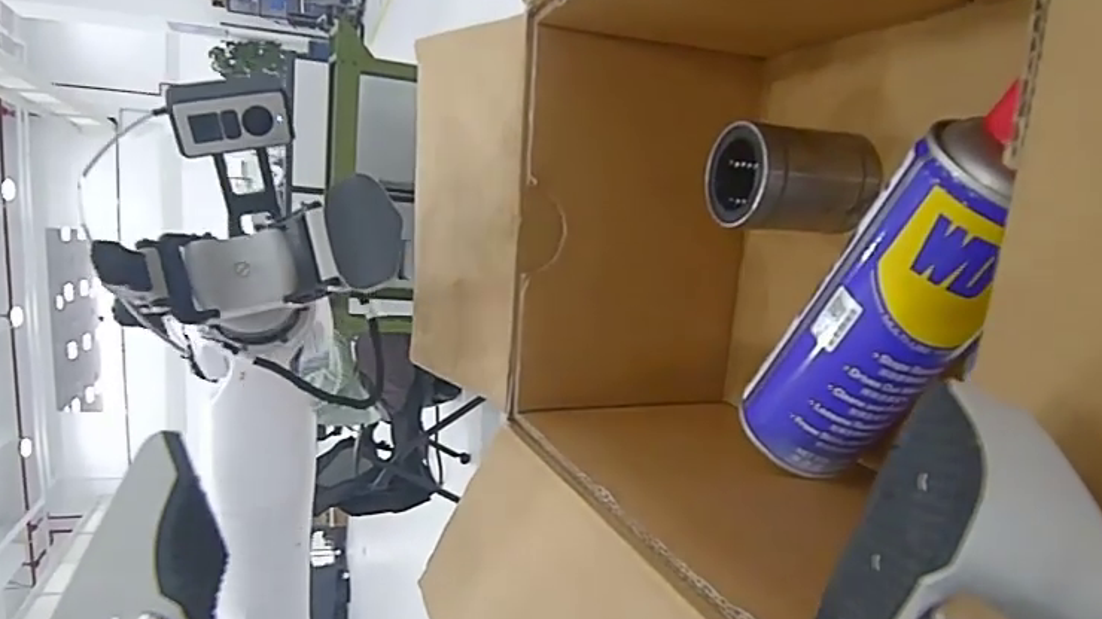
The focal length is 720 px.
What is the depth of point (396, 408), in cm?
265.8
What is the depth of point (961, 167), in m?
0.243
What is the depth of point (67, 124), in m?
6.323
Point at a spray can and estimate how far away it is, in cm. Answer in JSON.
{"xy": [873, 316], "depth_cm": 28.2}
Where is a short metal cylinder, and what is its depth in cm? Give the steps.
Position in the image: (794, 174)
Edge pixels: (788, 231), (799, 128)
Apparent size = sqrt((799 - 788)^2 + (231 - 128)^2) = 104 px
True size: about 4.9 cm
Distance = focal length * true size / apparent size = 720 * 4.9 / 104 = 33.9 cm
